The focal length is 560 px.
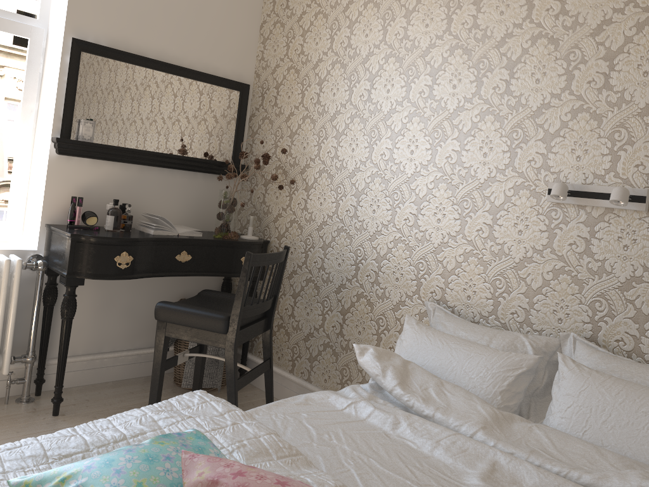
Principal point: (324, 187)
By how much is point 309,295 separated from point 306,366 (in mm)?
362

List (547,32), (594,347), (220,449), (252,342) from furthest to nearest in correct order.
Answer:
(252,342) > (547,32) > (594,347) > (220,449)

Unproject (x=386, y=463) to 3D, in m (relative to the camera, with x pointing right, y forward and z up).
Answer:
(0.16, 1.39, -0.69)

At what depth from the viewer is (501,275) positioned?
215 cm

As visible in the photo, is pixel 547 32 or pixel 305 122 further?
pixel 305 122

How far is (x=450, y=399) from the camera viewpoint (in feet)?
5.58

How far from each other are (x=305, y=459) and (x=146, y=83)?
2.27 meters

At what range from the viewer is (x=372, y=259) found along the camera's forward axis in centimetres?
263

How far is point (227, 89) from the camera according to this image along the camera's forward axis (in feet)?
11.0

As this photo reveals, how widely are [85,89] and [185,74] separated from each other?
0.56m

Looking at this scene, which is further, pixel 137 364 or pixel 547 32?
pixel 137 364

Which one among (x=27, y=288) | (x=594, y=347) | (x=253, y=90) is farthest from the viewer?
(x=253, y=90)

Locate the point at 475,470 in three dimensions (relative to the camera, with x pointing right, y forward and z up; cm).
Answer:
(37, 138, -70)

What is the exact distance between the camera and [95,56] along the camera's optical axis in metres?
2.80

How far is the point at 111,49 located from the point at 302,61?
3.28 feet

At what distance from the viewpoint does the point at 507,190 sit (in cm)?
216

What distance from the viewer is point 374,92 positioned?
8.93 ft

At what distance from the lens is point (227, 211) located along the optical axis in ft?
10.2

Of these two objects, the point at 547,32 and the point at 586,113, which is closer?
the point at 586,113

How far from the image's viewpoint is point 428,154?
2452 millimetres

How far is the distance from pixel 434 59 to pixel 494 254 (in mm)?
894

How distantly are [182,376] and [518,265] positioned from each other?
6.19ft

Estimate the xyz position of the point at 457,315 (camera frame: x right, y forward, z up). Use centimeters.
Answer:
(54, 227, -52)
